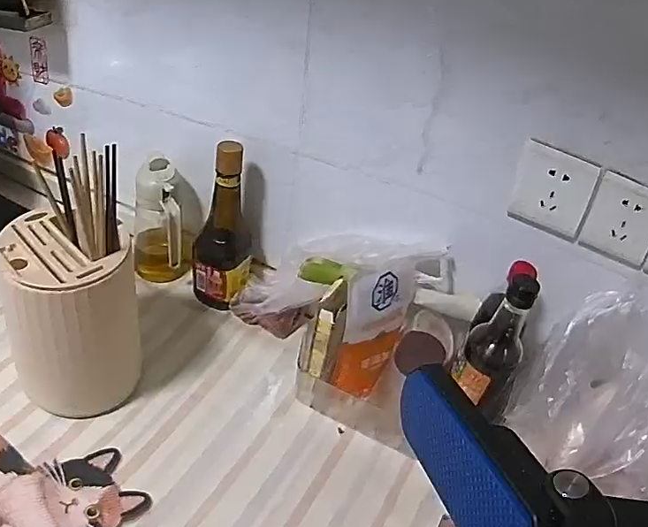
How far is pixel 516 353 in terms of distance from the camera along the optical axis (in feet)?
1.766

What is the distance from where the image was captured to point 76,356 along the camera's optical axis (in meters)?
0.504

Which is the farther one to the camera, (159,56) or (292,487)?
(159,56)

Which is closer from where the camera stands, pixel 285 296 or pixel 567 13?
pixel 567 13

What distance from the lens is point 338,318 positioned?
1.935 ft

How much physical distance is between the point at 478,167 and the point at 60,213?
44.0 cm

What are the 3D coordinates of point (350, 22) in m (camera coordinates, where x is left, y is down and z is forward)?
(-0.038, -0.251, 0.545)

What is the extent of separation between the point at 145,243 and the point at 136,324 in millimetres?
203

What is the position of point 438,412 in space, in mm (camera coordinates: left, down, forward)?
(-25, 30, 109)

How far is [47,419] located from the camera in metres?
0.554

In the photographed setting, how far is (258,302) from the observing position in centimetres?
73.7

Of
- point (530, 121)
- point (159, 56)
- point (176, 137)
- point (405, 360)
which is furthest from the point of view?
point (176, 137)

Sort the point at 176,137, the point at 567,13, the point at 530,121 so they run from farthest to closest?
the point at 176,137 → the point at 530,121 → the point at 567,13

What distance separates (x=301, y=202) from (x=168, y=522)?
1.352 feet

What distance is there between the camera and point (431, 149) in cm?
58.8

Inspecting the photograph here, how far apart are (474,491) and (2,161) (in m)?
1.076

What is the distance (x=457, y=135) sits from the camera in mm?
568

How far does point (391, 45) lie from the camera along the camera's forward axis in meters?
0.544

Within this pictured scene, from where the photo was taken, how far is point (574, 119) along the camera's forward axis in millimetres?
506

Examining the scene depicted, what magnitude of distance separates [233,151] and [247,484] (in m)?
0.377

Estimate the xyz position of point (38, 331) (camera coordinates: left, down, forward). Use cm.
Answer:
(27.0, 7.0, 47.5)

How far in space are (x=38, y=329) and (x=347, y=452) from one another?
365mm

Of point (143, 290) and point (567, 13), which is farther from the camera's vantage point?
point (143, 290)
